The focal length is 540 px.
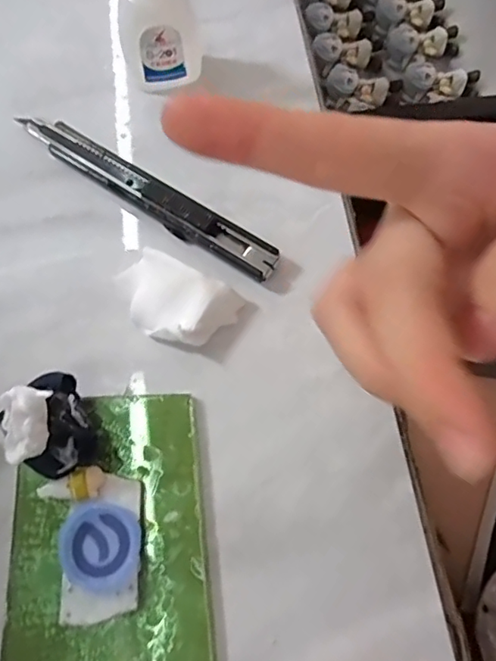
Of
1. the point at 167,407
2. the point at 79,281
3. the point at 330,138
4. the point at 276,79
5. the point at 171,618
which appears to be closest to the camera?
the point at 330,138

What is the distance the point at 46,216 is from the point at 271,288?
0.346 feet

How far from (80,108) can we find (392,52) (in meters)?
0.318

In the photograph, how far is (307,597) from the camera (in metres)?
0.182

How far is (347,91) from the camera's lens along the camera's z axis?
1.439ft

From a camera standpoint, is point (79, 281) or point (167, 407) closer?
point (167, 407)

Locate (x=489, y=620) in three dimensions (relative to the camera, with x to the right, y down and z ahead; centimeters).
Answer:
(14.0, 16.8, 32.5)

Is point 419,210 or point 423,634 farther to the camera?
point 423,634

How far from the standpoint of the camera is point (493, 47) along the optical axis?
47.0 cm

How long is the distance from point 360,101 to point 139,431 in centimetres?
35.2

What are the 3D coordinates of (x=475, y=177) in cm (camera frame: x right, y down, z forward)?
(5.9, -4.0, 14.0)

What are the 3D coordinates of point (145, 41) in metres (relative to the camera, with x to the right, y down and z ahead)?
(-0.045, -0.127, 0.230)

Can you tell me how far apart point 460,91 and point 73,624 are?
0.465 meters

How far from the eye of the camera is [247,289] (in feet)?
0.725

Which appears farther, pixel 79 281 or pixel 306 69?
pixel 306 69

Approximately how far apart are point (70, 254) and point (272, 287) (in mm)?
88

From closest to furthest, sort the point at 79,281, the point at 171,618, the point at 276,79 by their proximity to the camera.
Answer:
1. the point at 171,618
2. the point at 79,281
3. the point at 276,79

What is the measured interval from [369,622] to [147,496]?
84 millimetres

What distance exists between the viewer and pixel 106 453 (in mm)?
196

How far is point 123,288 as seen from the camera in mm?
222

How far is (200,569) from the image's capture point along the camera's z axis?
0.185 m

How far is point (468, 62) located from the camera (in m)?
0.471

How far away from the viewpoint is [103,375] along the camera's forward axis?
21.0 centimetres
